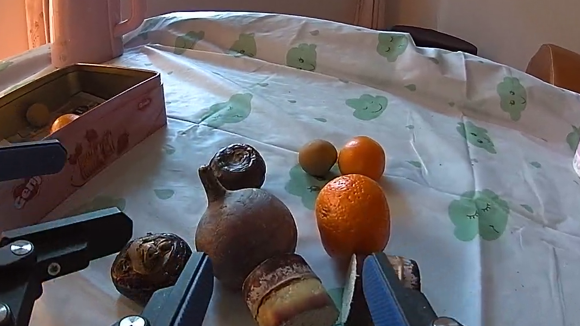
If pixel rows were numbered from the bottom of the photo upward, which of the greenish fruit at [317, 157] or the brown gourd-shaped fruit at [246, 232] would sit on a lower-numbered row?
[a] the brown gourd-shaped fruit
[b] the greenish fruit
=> a
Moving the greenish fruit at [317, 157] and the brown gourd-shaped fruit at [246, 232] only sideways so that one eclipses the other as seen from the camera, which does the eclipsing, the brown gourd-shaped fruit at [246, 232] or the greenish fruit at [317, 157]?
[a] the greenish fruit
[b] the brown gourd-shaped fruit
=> b
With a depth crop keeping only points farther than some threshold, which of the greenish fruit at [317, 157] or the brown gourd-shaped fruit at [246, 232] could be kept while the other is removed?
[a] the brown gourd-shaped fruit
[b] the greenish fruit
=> b
